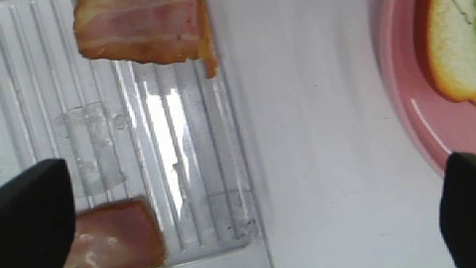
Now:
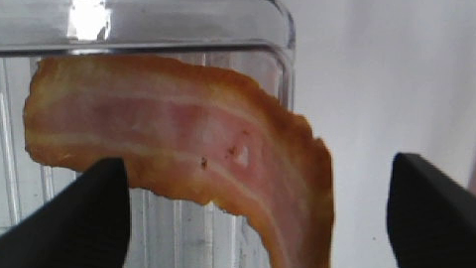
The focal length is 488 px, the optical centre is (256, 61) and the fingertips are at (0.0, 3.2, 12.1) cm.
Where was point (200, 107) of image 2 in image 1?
[169, 5]
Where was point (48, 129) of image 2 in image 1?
[88, 38]
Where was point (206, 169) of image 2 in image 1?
[180, 40]
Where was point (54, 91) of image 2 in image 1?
[87, 15]
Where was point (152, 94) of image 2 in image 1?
[141, 5]
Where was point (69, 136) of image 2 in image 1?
[101, 40]
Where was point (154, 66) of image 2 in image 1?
out of view
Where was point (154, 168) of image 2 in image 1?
[152, 48]
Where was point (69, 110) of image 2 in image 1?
[98, 25]
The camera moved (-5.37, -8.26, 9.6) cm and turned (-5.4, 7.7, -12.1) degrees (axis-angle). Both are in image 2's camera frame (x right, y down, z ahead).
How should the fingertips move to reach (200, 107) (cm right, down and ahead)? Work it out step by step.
In image 1: (169, 5)
Lens distortion: small
Without the rotation = (169, 5) rotated by (5.4, -7.7, 12.1) degrees = (117, -70)
Disparity in y = -70 - 107 = -177 px
Pixels from centre = -70 - 61 = -131 px
Depth = (focal length · move down - pixels from centre · move ahead) / disparity = (488 · (-8.26) - (-131) · 9.6) / (-177) = (-4030.88 - (-1257.6)) / (-177) = -2773.28 / (-177) = 15.7 cm
Right of the camera = (x - centre x) · depth / focal length = (200 - 256) · 15.7 / 488 = -1.8 cm
Down from the camera = (y - centre y) · depth / focal length = (107 - 61) · 15.7 / 488 = 1.5 cm
From the fingertips = (right, down, depth) - fingertips = (-1.8, 1.5, 15.7) - (0.0, 3.2, 12.1) = (-1.8, -1.7, 3.6) cm
Between the fingers? no
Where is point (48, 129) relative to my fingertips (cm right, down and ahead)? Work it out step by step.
In image 1: (88, 38)
Lens distortion: small
Without the rotation = (88, 38) rotated by (5.4, -7.7, 12.1) degrees = (23, -55)
Disparity in y = -55 - 129 = -184 px
Pixels from centre = -55 - 61 = -116 px
Depth = (focal length · move down - pixels from centre · move ahead) / disparity = (488 · (-8.26) - (-116) · 9.6) / (-184) = (-4030.88 - (-1113.6)) / (-184) = -2917.28 / (-184) = 15.9 cm
Right of the camera = (x - centre x) · depth / focal length = (48 - 256) · 15.9 / 488 = -6.8 cm
Down from the camera = (y - centre y) · depth / focal length = (129 - 61) · 15.9 / 488 = 2.2 cm
From the fingertips = (right, down, depth) - fingertips = (-6.8, 2.2, 15.9) - (0.0, 3.2, 12.1) = (-6.8, -1.0, 3.8) cm
Between the fingers? no
